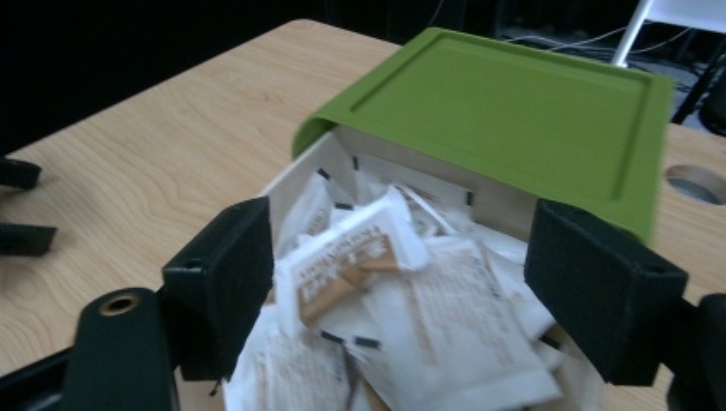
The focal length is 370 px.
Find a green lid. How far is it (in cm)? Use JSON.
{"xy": [548, 120], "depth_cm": 17.1}
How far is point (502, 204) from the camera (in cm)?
17.1
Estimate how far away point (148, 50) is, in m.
0.915
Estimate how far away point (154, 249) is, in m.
0.283
